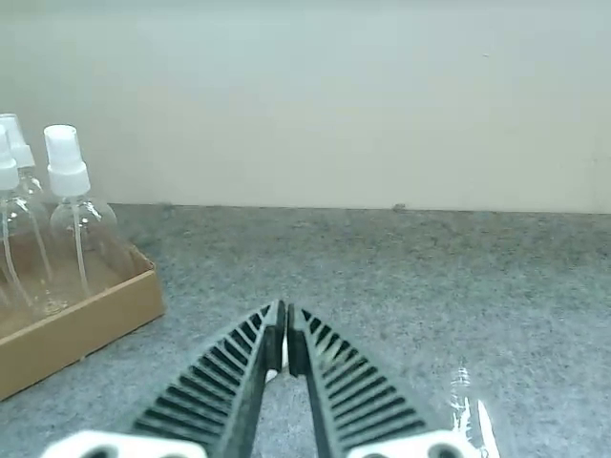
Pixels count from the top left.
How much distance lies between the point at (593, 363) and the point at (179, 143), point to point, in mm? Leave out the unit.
415

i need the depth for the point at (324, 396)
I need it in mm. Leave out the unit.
89

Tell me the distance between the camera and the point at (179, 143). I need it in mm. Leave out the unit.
464

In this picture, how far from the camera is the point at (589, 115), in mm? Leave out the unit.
394

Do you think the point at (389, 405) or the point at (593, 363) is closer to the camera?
point at (389, 405)

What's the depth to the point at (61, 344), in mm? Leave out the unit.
279

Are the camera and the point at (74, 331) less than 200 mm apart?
Nope

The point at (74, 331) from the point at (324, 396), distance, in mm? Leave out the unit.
253

